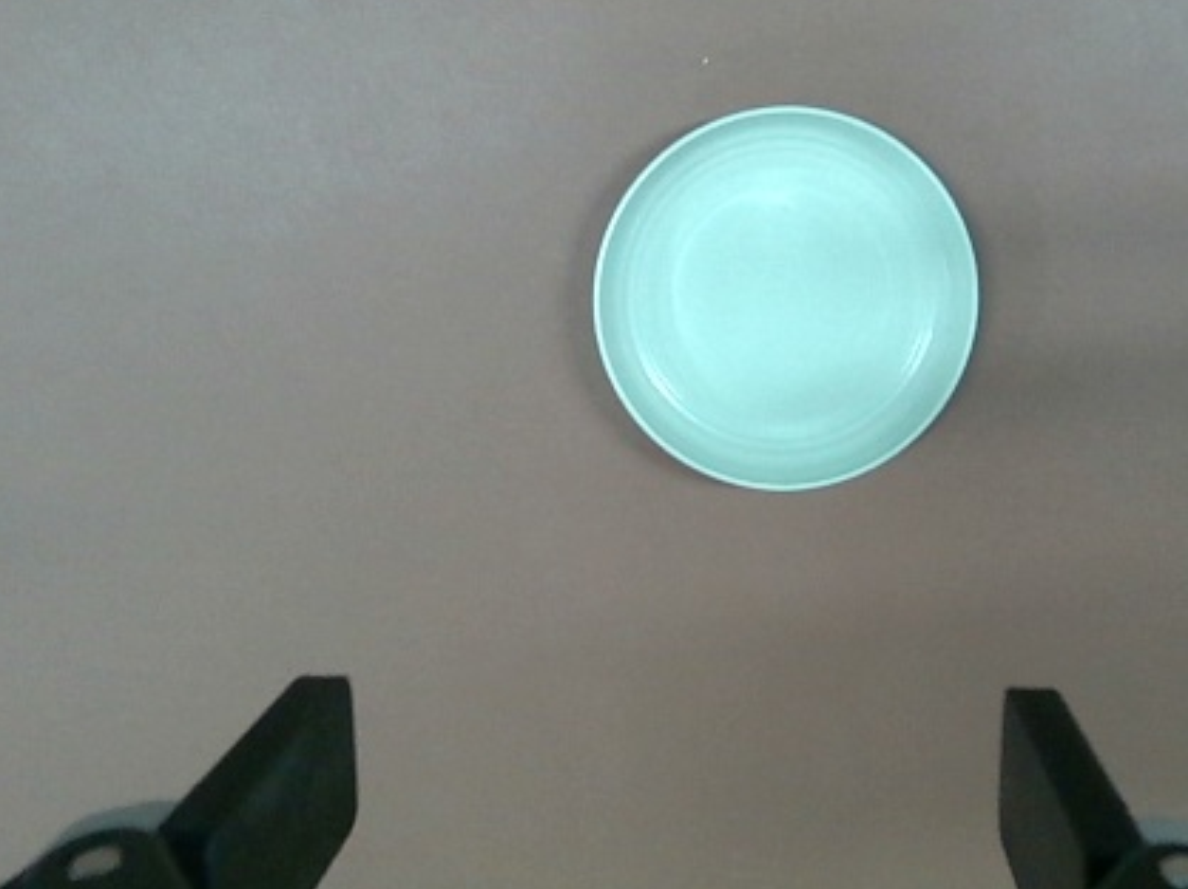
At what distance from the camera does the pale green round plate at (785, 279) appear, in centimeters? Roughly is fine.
53 centimeters.
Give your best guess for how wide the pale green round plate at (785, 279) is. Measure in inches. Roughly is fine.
7 inches.
